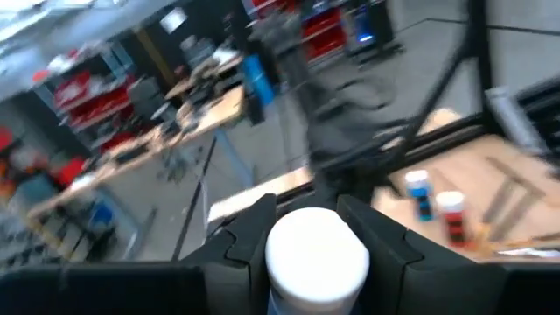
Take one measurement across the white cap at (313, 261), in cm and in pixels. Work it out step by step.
True size ~ 2.7 cm
Edges: (265, 261), (369, 261)
Apparent size = 369 - 265 = 104 px
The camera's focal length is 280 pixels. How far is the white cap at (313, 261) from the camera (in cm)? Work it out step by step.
Depth = focal length * true size / apparent size = 280 * 2.7 / 104 = 7.3 cm
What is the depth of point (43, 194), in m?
2.085
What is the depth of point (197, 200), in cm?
285.2
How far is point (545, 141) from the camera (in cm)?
62.0
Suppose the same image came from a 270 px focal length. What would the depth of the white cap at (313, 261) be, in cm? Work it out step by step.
Depth = focal length * true size / apparent size = 270 * 2.7 / 104 = 7.0 cm
